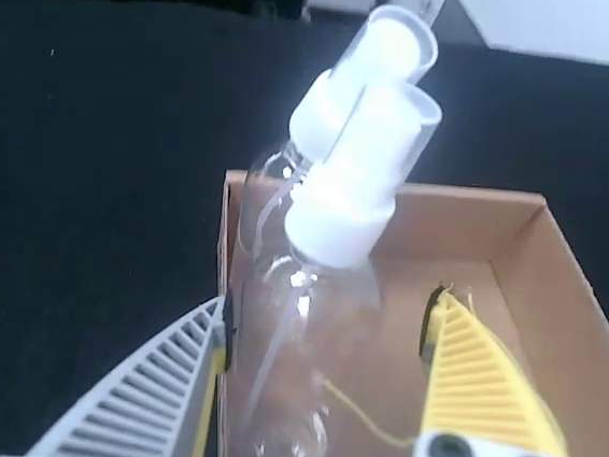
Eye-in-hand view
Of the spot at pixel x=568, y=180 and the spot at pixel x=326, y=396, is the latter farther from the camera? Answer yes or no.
No.

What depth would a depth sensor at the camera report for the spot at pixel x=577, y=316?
Somewhere near 22.0 centimetres.

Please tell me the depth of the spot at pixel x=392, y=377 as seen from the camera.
Estimated at 22.4 centimetres.

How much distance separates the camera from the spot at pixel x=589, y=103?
Close to 41.2 centimetres.

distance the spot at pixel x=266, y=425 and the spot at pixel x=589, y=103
approx 37.5 centimetres

